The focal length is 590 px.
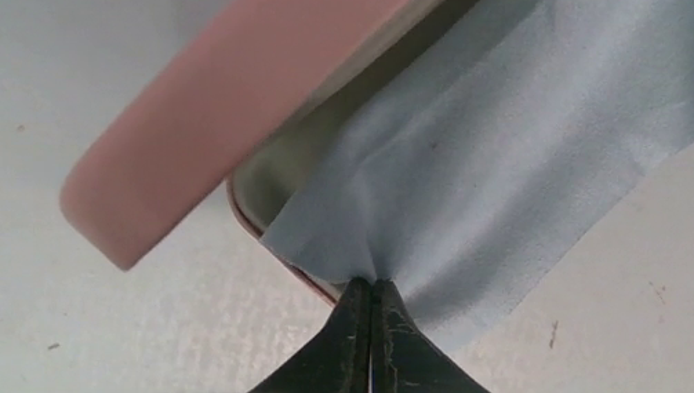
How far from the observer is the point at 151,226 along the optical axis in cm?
7.7

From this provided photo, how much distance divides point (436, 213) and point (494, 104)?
30 millimetres

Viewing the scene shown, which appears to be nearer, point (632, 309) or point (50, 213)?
point (50, 213)

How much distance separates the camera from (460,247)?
15.4 centimetres

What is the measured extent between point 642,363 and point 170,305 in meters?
0.160

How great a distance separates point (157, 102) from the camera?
7.3 cm

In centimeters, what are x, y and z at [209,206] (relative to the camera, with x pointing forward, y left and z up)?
(16.1, 3.7, -0.3)

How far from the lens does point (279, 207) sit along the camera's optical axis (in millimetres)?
154

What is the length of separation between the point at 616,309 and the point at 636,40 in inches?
3.66

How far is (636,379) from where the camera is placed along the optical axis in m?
0.203

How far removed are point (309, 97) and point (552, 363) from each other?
158 millimetres

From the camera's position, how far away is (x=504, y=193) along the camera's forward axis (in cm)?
15.1

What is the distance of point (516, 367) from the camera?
0.635ft

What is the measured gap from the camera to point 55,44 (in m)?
0.144

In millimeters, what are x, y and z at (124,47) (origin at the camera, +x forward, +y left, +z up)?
(146, 53, 35)

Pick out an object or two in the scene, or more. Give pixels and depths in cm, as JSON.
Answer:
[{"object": "pink case", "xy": [246, 72], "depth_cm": 7.2}, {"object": "light blue cloth", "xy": [563, 127], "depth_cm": 14.7}]

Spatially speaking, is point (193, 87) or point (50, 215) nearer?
point (193, 87)

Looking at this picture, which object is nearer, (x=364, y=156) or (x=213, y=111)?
(x=213, y=111)
